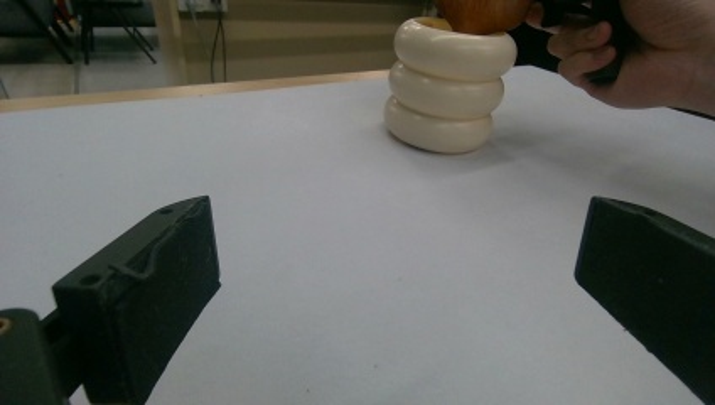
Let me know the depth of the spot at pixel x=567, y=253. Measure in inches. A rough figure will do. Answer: 9
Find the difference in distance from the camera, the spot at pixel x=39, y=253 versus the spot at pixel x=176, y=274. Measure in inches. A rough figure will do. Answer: 5
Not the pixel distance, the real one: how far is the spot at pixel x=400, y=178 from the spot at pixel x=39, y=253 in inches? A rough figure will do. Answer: 9
